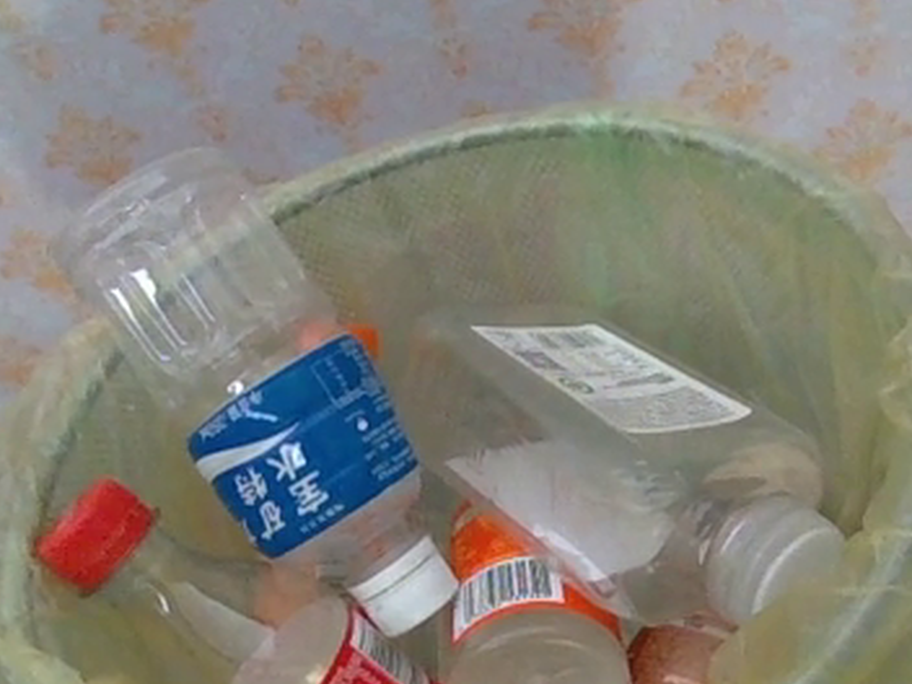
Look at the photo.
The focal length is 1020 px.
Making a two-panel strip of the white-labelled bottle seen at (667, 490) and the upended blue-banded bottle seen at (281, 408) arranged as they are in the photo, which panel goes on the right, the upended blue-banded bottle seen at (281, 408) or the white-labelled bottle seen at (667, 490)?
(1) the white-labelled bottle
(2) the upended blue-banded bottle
1
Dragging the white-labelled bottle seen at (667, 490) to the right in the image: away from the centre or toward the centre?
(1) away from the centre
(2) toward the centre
1
